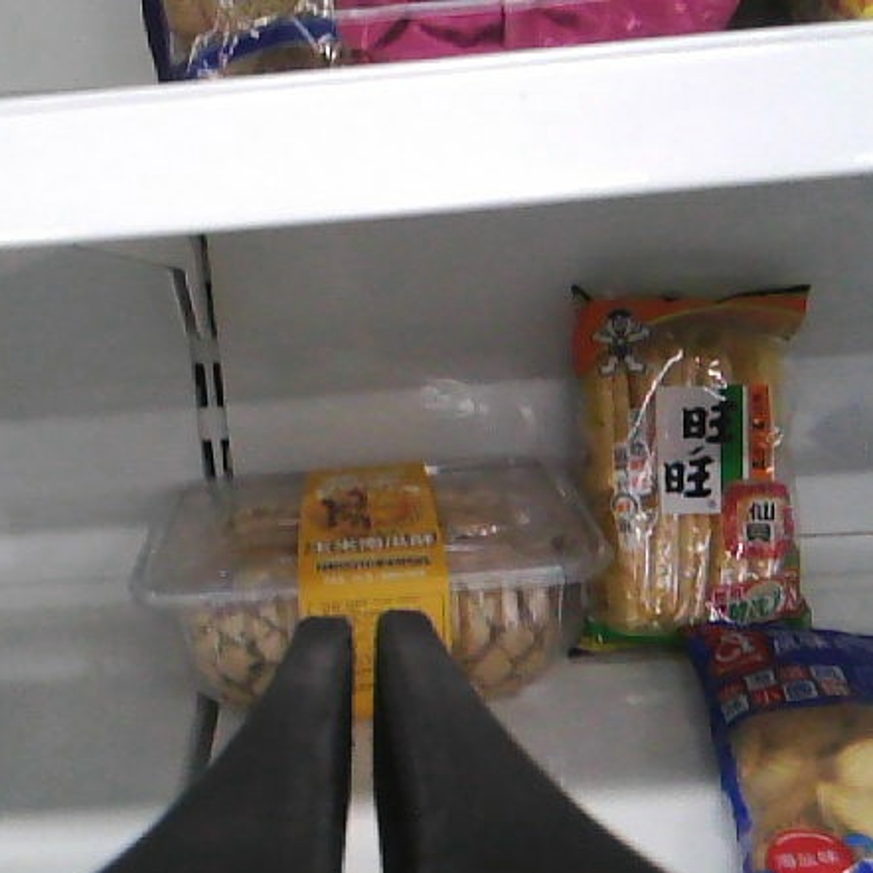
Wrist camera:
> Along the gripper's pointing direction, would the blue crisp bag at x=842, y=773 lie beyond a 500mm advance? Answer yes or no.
no
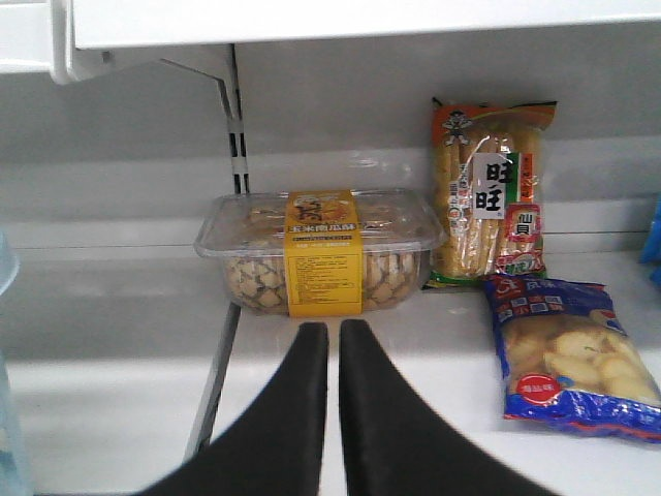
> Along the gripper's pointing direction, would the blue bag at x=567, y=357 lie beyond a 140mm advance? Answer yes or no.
yes
